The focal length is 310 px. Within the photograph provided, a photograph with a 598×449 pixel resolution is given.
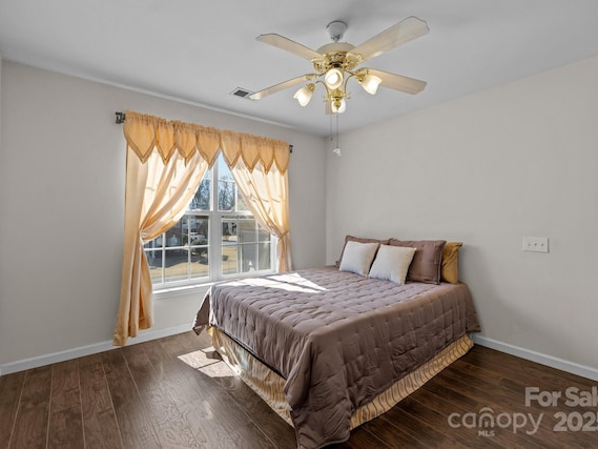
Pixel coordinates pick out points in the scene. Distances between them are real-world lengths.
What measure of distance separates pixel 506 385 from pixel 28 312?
12.4 ft

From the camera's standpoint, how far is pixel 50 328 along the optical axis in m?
2.60

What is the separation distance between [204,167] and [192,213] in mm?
554

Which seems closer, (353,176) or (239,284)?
(239,284)

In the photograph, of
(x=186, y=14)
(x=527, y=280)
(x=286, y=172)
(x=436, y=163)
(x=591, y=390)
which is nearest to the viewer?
(x=186, y=14)

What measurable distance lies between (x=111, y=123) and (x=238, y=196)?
5.03 feet

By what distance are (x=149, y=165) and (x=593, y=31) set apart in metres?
3.65

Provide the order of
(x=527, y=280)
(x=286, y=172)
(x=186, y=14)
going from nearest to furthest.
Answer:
1. (x=186, y=14)
2. (x=527, y=280)
3. (x=286, y=172)

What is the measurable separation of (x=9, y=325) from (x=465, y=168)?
13.9 ft

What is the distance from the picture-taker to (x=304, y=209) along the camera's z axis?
4450 mm

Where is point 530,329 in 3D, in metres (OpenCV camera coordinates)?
(2.02, 0.92, 2.71)

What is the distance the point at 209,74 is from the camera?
8.72ft

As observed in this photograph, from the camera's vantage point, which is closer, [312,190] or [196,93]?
[196,93]

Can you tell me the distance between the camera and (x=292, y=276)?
130 inches

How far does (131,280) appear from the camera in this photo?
2.88m

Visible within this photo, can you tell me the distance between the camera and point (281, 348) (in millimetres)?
1933

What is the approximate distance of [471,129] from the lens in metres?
3.07

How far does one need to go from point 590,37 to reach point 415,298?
2.16 metres

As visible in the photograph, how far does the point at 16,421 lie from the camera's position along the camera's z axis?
74.5 inches

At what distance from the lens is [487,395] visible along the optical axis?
217 centimetres

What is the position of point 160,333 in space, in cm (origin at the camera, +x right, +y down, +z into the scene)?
(-143, 113, 319)

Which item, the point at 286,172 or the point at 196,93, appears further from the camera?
the point at 286,172

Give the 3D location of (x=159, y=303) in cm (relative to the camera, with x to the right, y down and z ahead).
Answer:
(-145, 82, 320)
